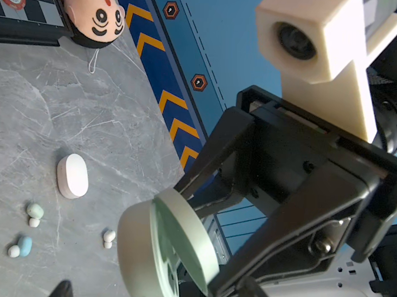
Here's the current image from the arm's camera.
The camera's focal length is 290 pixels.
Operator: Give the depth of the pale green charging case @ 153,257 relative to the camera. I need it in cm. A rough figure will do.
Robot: 11 centimeters
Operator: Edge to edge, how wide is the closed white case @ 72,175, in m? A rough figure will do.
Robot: 0.04 meters
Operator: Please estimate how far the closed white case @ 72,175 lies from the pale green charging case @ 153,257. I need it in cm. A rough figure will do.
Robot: 32 centimeters
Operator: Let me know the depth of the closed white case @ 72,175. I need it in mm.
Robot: 407 millimeters
